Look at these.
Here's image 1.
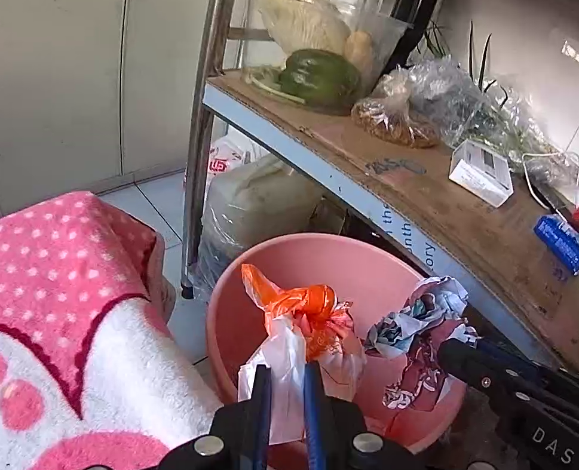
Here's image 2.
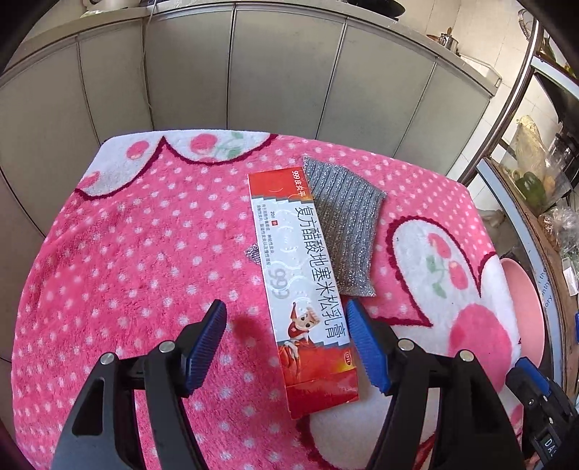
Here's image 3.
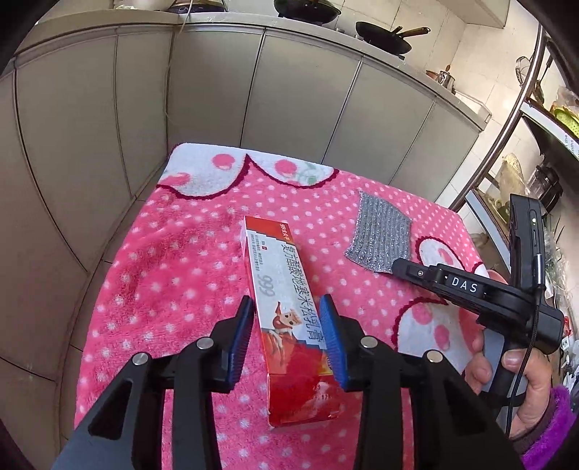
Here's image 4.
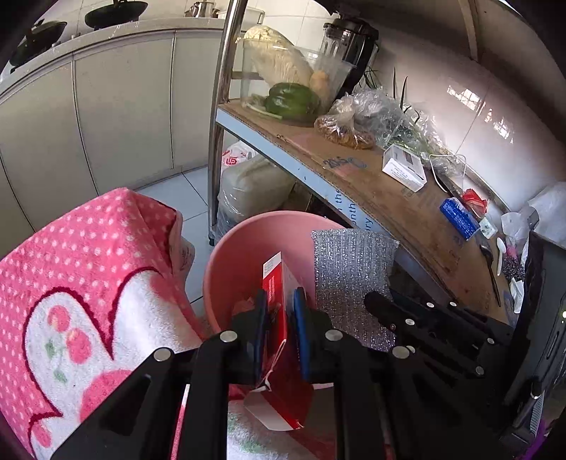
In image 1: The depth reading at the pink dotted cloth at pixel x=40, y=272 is 214mm.
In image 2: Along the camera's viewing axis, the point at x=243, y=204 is 179mm out.
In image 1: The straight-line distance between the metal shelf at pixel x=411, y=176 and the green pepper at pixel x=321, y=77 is 183mm.
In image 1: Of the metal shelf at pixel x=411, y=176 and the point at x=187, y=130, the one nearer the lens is the metal shelf at pixel x=411, y=176.
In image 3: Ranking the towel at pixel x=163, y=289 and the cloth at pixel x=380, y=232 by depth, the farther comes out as the cloth.
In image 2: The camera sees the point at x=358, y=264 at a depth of 155mm.
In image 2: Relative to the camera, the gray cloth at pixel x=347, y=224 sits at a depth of 175mm.
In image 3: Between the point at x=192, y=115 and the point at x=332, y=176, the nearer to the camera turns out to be the point at x=332, y=176.
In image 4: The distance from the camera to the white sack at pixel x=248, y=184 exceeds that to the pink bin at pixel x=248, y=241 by 197mm.
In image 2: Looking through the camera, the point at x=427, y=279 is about 169mm away.
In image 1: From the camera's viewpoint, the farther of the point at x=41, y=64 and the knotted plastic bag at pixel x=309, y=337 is the point at x=41, y=64.
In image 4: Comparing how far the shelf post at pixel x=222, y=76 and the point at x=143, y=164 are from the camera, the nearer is the shelf post at pixel x=222, y=76.
